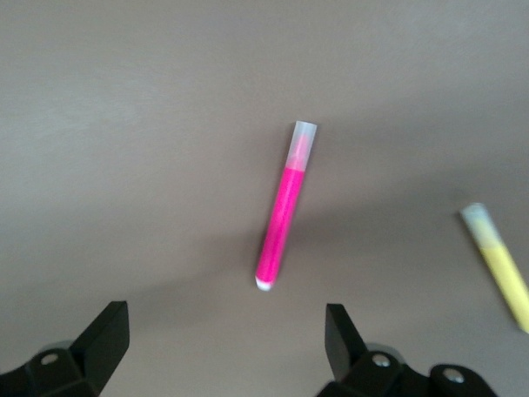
<question>From the camera's view, to sweep the magenta pen at column 304, row 133 away from the gripper, do you sweep to the right?
A) yes B) no</question>
<answer>A) yes</answer>
<question>Suppose the yellow pen at column 495, row 252 is to be moved into the magenta pen at column 304, row 133's column of the photo. Is the needed shift toward the right?
A) no B) yes</question>
<answer>A) no</answer>
<question>Reading the photo as a north-up map, which of the magenta pen at column 304, row 133 or the yellow pen at column 495, row 252 would you reach first when walking in from its northern edge?
A) the magenta pen B) the yellow pen</question>
<answer>A) the magenta pen</answer>
<question>If you read the image row by row starting at the top edge, which of the yellow pen at column 495, row 252 or the magenta pen at column 304, row 133 comes up first?
A) the yellow pen B) the magenta pen</question>
<answer>B) the magenta pen</answer>
